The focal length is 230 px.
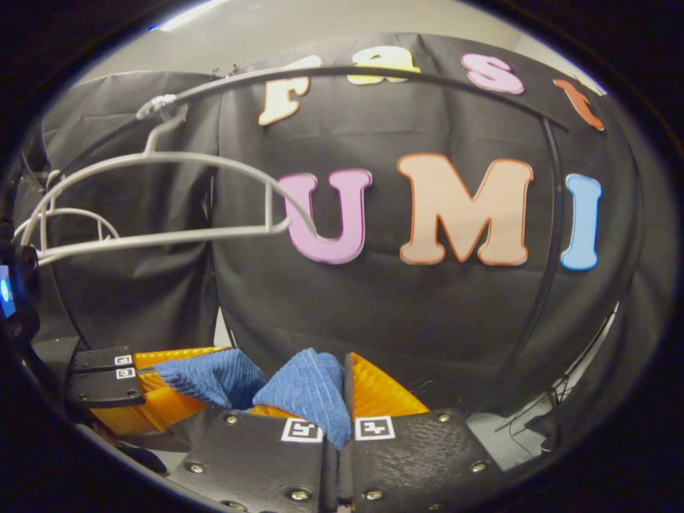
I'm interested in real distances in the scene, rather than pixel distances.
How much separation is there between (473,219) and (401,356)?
1.613 feet

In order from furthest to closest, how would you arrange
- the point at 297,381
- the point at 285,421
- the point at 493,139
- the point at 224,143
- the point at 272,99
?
the point at 224,143 → the point at 272,99 → the point at 493,139 → the point at 297,381 → the point at 285,421

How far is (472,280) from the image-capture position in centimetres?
52.8

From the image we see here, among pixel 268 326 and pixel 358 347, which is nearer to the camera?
pixel 358 347

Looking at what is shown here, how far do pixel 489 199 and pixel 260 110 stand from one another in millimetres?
851

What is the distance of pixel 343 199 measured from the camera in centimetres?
60.2

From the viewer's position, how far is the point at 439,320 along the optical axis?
57.2cm

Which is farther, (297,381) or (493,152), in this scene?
(493,152)

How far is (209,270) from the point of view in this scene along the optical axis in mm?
809

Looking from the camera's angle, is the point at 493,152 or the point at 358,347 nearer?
the point at 493,152

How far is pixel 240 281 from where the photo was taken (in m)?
0.799

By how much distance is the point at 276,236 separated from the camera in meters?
0.712

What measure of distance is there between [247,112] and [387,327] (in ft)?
3.403

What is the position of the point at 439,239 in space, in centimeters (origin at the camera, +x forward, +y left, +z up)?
(53.5, -24.7, 5.1)

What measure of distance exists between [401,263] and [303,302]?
33.9cm

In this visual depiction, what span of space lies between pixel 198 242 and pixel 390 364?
0.841 meters

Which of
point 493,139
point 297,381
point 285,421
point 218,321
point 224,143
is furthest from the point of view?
point 218,321

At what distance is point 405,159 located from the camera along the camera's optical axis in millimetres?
497

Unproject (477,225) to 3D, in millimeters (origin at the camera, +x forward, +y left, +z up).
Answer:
(490, -337, 89)

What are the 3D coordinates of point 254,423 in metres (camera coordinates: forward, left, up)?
(0.057, 0.032, -0.070)

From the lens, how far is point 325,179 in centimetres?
61.4

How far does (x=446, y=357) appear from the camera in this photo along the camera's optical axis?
1.883ft

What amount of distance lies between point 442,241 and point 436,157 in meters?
0.239
